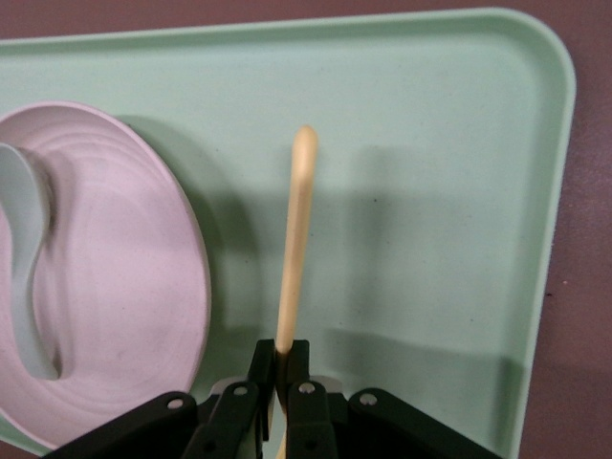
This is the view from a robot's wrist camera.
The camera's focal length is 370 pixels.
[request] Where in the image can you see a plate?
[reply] column 124, row 278
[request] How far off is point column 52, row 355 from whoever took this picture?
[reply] About 241 mm
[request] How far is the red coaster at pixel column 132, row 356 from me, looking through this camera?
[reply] I can't spot any red coaster.
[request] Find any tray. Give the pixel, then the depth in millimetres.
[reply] column 449, row 240, 163 mm
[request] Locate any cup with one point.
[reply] I'd need a view that shows the cup, and this one doesn't.
